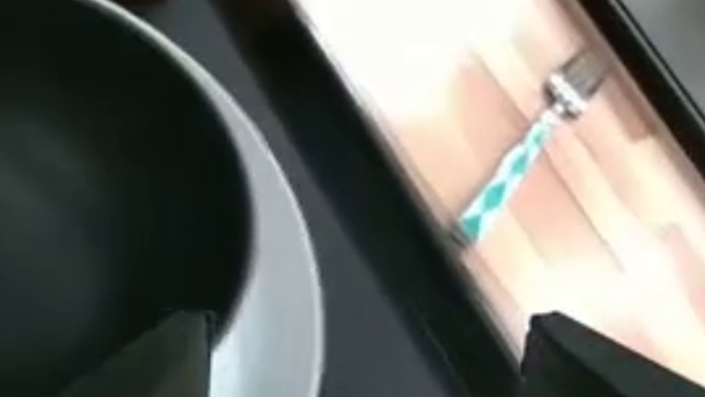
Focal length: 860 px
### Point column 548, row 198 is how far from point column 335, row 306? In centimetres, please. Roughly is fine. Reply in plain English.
The direct distance between point column 335, row 306 and point column 548, row 198 works out to 17 centimeters.

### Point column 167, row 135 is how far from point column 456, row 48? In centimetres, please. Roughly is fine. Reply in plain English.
The direct distance between point column 456, row 48 and point column 167, row 135 works out to 27 centimeters.

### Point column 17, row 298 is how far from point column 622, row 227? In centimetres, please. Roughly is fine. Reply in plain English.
The direct distance between point column 622, row 227 and point column 17, row 298 works out to 35 centimeters.

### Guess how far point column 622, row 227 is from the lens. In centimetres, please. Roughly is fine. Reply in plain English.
Point column 622, row 227 has a depth from the camera of 50 centimeters.

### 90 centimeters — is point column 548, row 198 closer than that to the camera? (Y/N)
Y

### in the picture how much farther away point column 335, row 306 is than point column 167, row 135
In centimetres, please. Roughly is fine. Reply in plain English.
Point column 335, row 306 is more remote from the camera than point column 167, row 135 by 8 centimeters.

